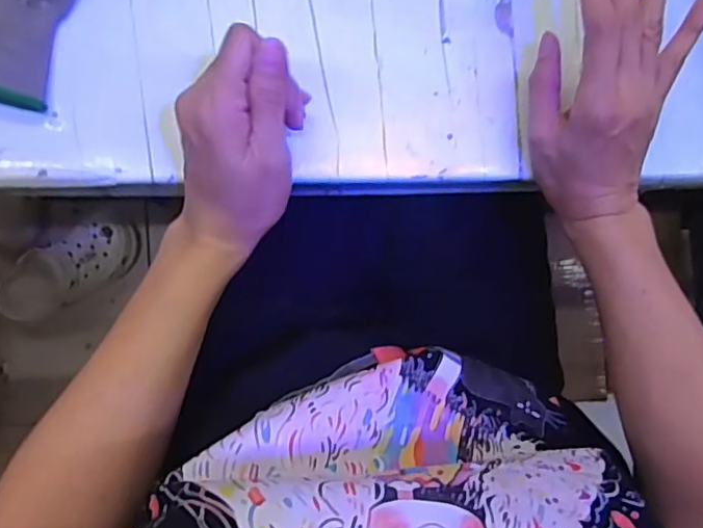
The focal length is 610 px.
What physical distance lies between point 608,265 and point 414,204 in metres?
0.150

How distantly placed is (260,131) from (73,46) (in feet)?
0.460

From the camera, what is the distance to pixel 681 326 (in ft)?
1.104

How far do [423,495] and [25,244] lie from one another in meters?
1.015

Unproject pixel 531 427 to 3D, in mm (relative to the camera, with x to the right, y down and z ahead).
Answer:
(116, 106, 377)

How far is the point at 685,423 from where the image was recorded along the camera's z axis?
1.004ft

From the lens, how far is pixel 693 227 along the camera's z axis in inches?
36.36

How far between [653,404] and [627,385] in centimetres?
2.1

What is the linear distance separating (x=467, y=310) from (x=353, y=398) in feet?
0.524

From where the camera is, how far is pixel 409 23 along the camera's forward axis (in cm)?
39.3

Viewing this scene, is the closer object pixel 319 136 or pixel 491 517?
pixel 491 517

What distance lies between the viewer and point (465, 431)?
1.160 feet

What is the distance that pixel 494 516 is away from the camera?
8.36 inches

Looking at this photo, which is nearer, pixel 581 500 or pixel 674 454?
pixel 581 500

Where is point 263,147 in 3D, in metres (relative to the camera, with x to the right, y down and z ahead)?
(-0.044, -0.058, 0.318)

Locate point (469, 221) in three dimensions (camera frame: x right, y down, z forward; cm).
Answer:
(9.0, -3.1, 45.7)

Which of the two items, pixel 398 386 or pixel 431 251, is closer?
pixel 398 386

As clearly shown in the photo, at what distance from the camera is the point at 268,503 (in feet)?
0.700

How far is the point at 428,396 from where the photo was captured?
348mm

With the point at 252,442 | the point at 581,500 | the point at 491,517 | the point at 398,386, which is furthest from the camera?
the point at 398,386

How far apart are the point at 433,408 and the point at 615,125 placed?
190 mm

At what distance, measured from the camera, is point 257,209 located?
0.337 metres

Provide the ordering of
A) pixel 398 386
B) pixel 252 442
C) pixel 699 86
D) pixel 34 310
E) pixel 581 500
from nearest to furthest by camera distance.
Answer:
pixel 581 500, pixel 252 442, pixel 398 386, pixel 699 86, pixel 34 310
